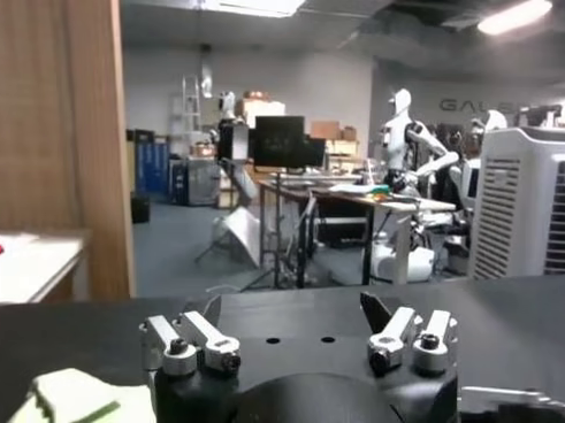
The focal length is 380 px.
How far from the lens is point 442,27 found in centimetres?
701.2

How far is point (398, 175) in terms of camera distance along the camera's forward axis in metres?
2.861

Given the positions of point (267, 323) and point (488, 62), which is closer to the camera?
point (267, 323)

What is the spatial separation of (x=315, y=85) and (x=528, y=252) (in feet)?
22.480

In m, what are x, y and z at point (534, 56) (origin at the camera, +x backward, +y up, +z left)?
(-6.893, 2.820, -4.600)

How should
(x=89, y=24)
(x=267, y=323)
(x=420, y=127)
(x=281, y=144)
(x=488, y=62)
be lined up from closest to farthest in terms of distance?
1. (x=267, y=323)
2. (x=89, y=24)
3. (x=281, y=144)
4. (x=420, y=127)
5. (x=488, y=62)

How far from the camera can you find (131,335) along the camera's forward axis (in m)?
0.515

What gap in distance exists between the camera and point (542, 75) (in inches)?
273.38

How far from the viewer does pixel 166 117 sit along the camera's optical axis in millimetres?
7660

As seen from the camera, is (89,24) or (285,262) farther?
(285,262)

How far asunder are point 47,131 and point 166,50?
6969 millimetres

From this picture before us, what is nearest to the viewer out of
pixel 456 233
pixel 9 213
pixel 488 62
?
pixel 9 213

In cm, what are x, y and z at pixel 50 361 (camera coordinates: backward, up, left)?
(-44.8, -18.1, 28.1)

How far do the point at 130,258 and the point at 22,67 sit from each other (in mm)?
748

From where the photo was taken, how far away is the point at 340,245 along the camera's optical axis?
13.718ft

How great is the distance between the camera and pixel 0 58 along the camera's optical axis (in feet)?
3.875

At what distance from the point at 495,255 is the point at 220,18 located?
675.1 centimetres

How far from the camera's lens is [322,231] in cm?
432.0

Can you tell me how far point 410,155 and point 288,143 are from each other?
3.902 ft

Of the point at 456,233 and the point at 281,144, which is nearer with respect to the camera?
the point at 456,233

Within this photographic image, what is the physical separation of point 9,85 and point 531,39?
8241 millimetres

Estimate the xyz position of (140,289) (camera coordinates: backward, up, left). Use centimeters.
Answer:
(-280.8, -58.0, 105.9)

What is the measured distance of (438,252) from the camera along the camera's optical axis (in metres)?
3.450
